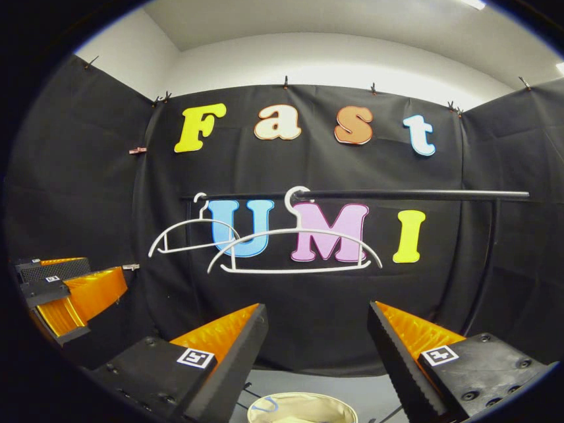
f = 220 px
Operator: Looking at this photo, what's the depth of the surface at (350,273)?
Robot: 89.9 cm.
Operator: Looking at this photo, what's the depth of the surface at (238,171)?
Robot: 93.2 cm.
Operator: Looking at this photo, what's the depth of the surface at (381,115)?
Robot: 87.3 cm.
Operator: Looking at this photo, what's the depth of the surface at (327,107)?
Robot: 90.1 cm.
